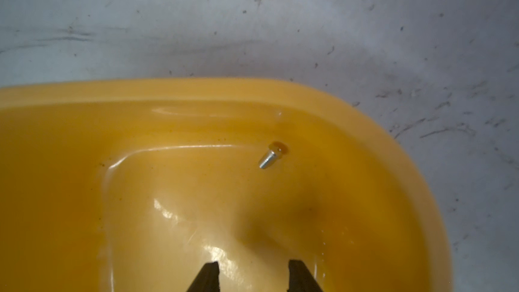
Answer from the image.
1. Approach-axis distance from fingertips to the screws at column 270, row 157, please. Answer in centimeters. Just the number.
4.1
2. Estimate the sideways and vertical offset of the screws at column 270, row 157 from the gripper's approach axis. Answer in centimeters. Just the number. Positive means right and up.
(1.0, 3.7)
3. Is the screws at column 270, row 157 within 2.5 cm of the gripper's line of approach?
no
